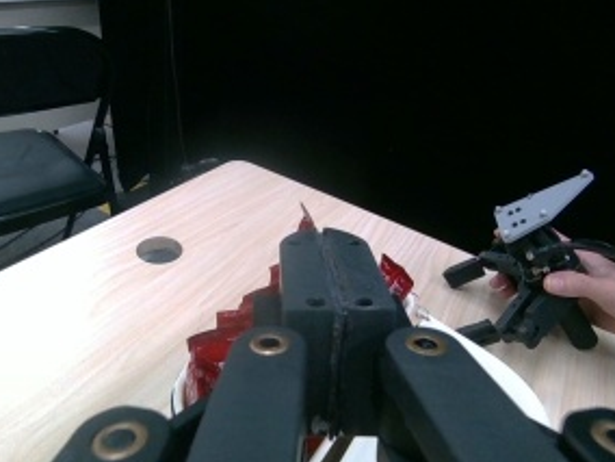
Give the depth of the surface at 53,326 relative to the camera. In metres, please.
0.39

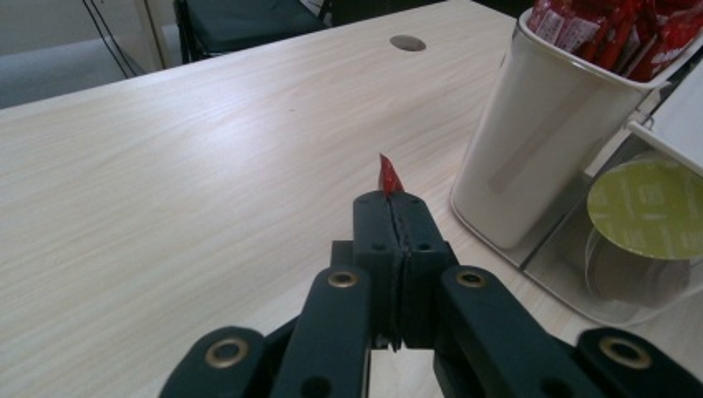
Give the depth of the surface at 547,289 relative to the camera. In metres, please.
0.23

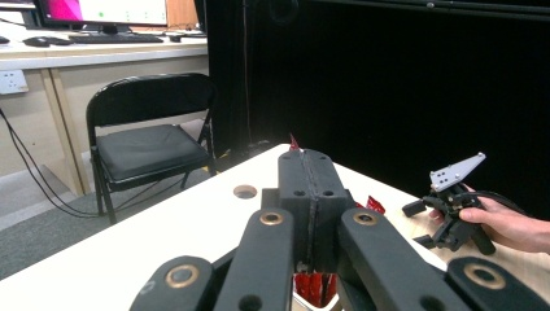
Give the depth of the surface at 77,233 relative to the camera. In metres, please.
1.25

